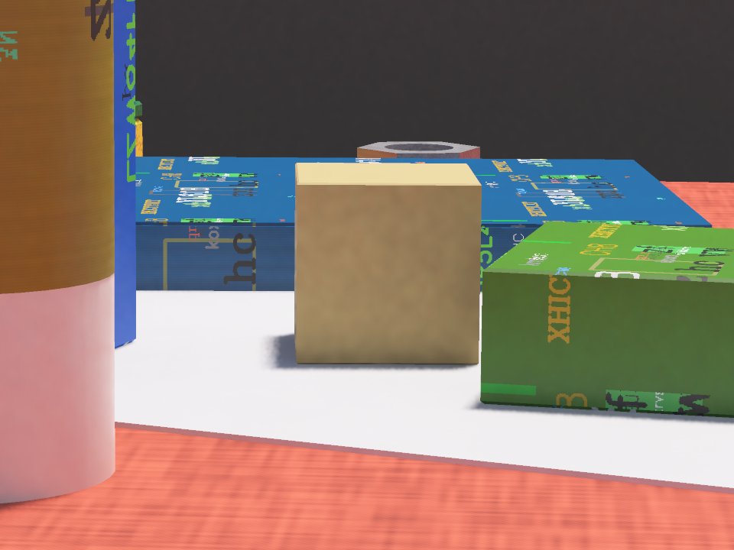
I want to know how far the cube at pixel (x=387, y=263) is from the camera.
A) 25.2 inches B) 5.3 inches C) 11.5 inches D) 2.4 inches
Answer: A)
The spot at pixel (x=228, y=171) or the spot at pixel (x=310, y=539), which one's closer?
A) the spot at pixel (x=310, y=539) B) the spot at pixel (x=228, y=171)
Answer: A)
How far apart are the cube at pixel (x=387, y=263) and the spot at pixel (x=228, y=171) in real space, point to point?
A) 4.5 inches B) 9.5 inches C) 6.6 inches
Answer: B)
